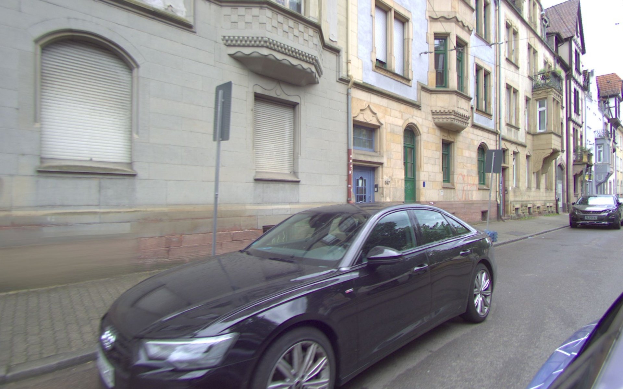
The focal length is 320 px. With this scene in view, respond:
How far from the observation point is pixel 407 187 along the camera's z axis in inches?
469

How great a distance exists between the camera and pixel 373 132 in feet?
35.2

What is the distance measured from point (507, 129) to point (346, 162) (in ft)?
44.3

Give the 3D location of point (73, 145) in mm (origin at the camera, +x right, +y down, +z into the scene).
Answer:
(-3881, -733, 5344)

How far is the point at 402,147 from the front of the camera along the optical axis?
12.8 meters

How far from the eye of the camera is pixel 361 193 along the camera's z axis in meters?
10.3

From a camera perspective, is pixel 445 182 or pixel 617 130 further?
pixel 617 130

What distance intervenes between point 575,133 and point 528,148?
1249 centimetres

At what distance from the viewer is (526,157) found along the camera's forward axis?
20059 mm

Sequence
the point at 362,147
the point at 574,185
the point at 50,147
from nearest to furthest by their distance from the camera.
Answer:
the point at 50,147 < the point at 362,147 < the point at 574,185

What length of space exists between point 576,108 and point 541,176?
10633 millimetres

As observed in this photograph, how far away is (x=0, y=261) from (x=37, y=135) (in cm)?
182

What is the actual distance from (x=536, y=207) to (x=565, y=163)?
908cm

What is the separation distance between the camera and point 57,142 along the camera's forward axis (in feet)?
17.1

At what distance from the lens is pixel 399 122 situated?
1115 centimetres

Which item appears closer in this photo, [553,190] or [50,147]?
[50,147]

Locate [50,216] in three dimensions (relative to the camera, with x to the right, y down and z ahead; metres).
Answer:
(-3.95, 0.38, 4.96)

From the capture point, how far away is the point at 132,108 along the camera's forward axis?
5835 millimetres

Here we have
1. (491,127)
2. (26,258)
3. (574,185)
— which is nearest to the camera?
(26,258)

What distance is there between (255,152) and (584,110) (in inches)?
1401

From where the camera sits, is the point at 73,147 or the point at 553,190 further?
the point at 553,190

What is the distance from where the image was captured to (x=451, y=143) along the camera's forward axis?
1403 cm

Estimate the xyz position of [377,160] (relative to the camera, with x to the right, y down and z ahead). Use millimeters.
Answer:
(2260, -943, 10349)
